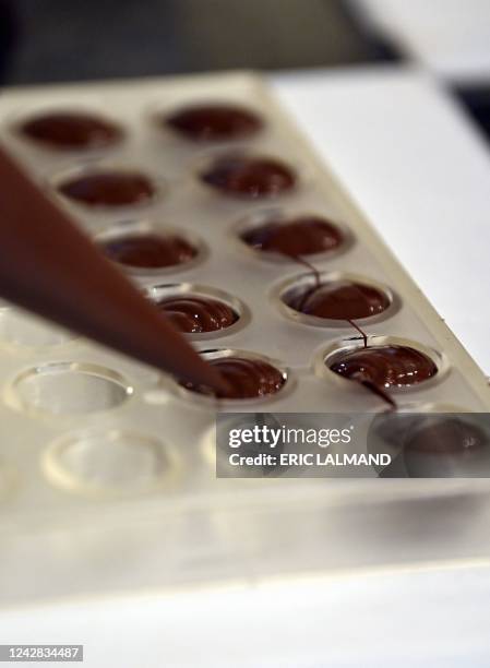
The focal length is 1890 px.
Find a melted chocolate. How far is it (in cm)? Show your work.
Pixel: (384, 366)
Opposite edges: (330, 364), (437, 368)
Apparent span = sqrt((437 - 330)^2 + (368 - 364)^2) = 107 px
Actual span: about 2.8 cm
Distance from the camera = focal length * actual span / apparent span = 1890 * 2.8 / 107 = 49.5 cm
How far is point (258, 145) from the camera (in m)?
0.646
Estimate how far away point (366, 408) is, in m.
0.477
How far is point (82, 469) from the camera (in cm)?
45.7
